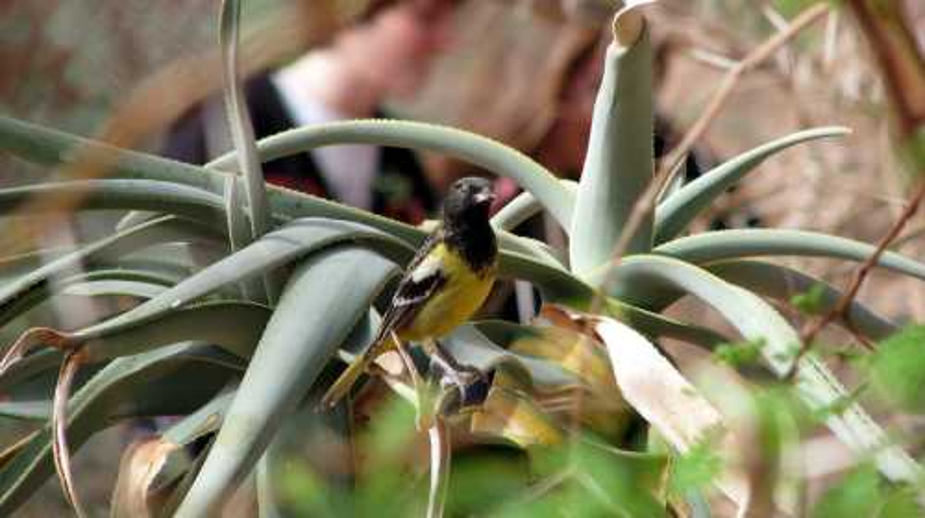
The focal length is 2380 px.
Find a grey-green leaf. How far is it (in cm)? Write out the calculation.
Location: (616, 160)
Endpoints: (598, 265), (644, 30)
Size in the image = sqrt((644 - 598)**2 + (265 - 30)**2) = 239 px
True size ~ 17.1 cm
Distance = focal length * true size / size in the image = 2380 * 17.1 / 239 = 170.3 cm
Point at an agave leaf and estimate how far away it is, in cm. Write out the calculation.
Location: (246, 269)
Endpoints: (69, 335), (387, 235)
Size in the image = sqrt((387 - 69)**2 + (335 - 235)**2) = 333 px
True size ~ 22.0 cm
Distance = focal length * true size / size in the image = 2380 * 22.0 / 333 = 157.2 cm
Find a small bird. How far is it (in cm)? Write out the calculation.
Location: (437, 283)
Endpoints: (332, 406), (493, 191)
Size in the image = sqrt((493 - 332)**2 + (406 - 191)**2) = 269 px
True size ~ 18.2 cm
Distance = focal length * true size / size in the image = 2380 * 18.2 / 269 = 161.0 cm
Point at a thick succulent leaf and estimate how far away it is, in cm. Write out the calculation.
Location: (430, 143)
Endpoints: (211, 161), (570, 195)
Size in the image = sqrt((570 - 211)**2 + (195 - 161)**2) = 361 px
True size ~ 27.3 cm
Distance = focal length * true size / size in the image = 2380 * 27.3 / 361 = 180.0 cm
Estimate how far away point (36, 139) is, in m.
1.655
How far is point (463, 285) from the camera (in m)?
1.613
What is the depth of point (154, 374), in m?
1.597
